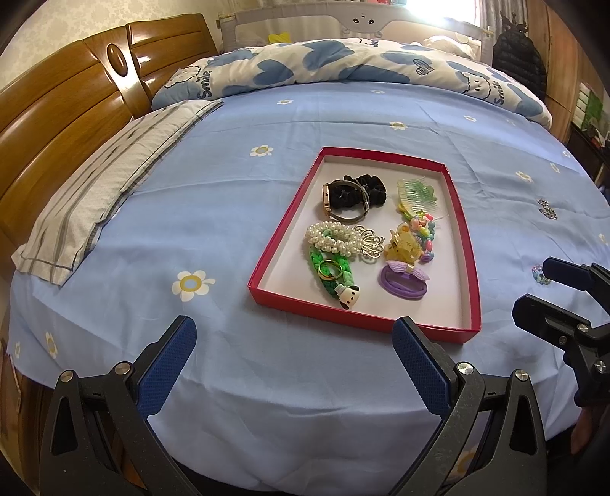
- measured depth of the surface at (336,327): 19.5 cm
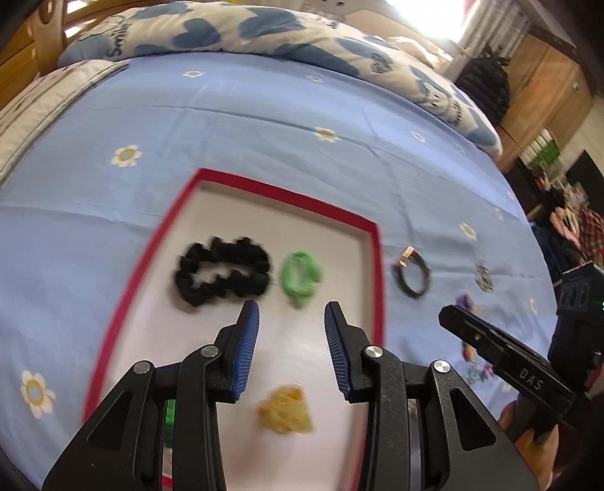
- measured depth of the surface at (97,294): 15.5 cm
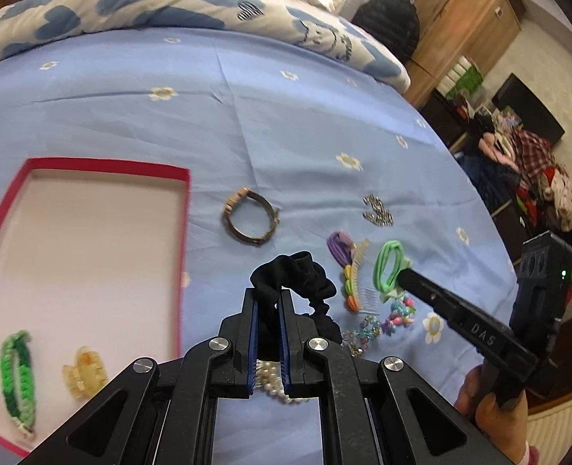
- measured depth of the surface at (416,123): 77.9 cm
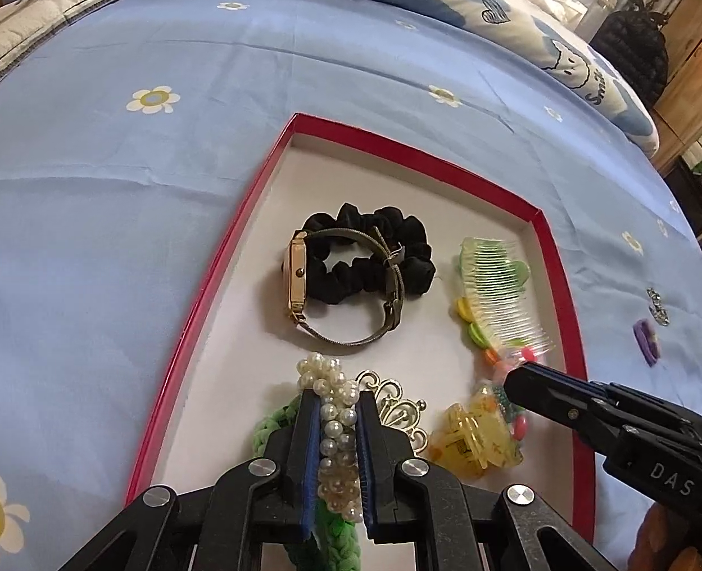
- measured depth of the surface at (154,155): 19.5 cm
